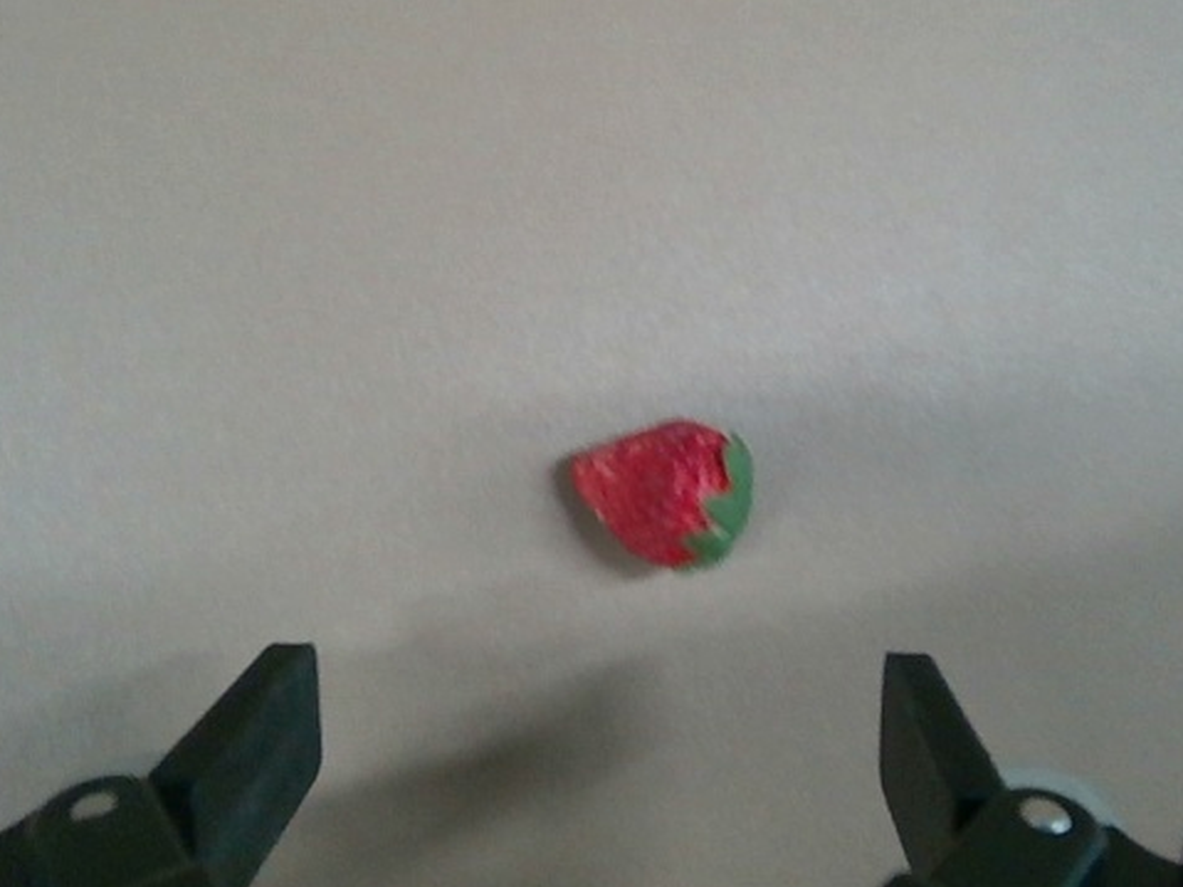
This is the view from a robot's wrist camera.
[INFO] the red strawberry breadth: 1.4 in
